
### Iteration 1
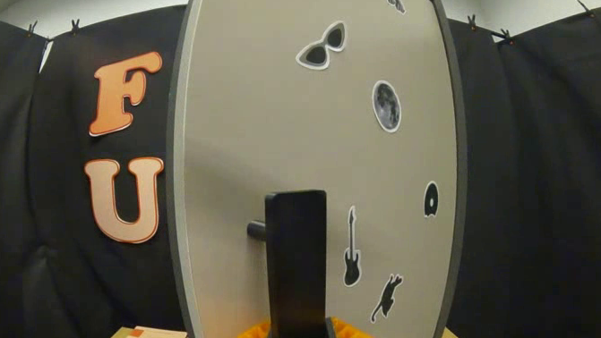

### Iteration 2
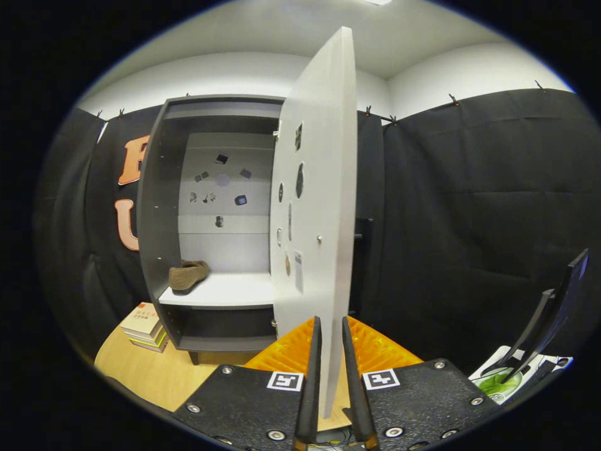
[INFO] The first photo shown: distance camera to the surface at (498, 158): 0.862 m.
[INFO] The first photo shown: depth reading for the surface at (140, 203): 0.732 m.
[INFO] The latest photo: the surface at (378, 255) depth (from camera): 1.049 m.
